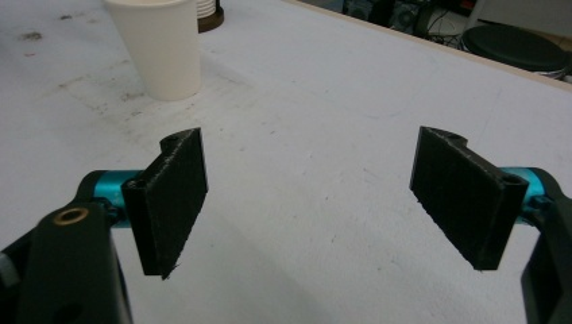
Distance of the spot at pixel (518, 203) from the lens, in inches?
Around 2.7in
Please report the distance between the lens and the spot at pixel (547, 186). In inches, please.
Around 3.0in
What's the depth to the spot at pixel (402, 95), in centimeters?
Around 30.6cm
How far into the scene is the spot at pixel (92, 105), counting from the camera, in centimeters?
Around 27.1cm
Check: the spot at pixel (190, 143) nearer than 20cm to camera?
Yes
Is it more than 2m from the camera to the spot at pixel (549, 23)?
No
